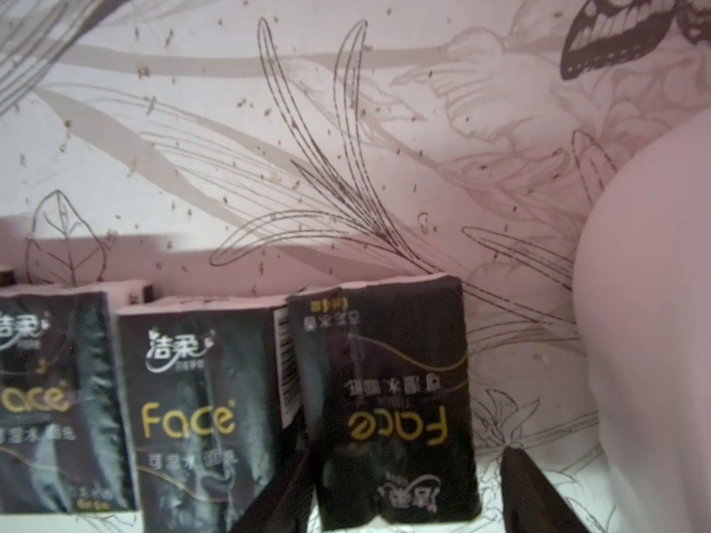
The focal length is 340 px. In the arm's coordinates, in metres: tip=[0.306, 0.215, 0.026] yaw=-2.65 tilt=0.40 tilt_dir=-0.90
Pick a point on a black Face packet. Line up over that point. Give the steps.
Black Face packet: pixel (34, 337)
Going straight down, the gripper lands at: (409, 470)
Gap right in the picture ≈ -0.105 m
Gap up in the picture ≈ 0.033 m
Picture right, in the arm's axes = (cos(yaw), sin(yaw)) = (cos(-2.65), sin(-2.65)) = (-0.882, -0.472)
Picture up, in the arm's axes = (-sin(yaw), cos(yaw)) = (0.472, -0.882)
Move = gap right × picture right + gap up × picture up = -0.105 × (-0.882, -0.472) + 0.033 × (0.472, -0.882) = (0.108, 0.020) m
New position = tip + move = (0.306, 0.215) + (0.108, 0.020) = (0.414, 0.235) m
Length of the move = √(0.108² + 0.020²) = 0.110 m
Lined up before moving (within 0.02 m)? 0.110 ≥ 0.02, so no
